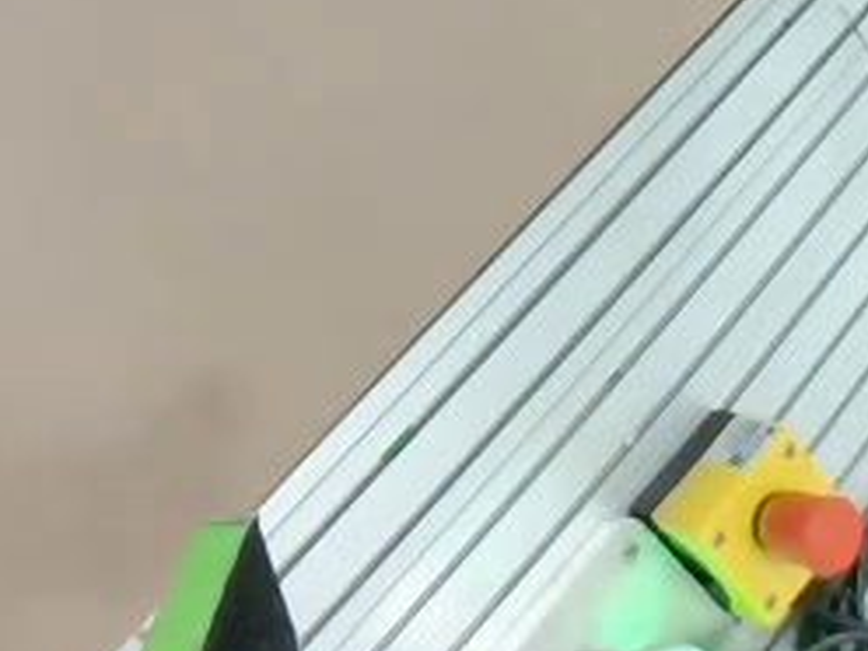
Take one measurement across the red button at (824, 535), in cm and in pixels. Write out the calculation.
Actual span ≈ 4.9 cm
Endpoints: (757, 535), (862, 535)
Apparent span = 862 - 757 = 105 px
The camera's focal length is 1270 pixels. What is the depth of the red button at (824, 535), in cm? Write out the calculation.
Distance = focal length * actual span / apparent span = 1270 * 4.9 / 105 = 59.3 cm
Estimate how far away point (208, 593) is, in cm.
12.1
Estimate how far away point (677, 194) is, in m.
0.64
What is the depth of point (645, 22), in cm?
47.2
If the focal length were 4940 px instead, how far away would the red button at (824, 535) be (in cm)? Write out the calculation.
Distance = focal length * actual span / apparent span = 4940 * 4.9 / 105 = 230.5 cm
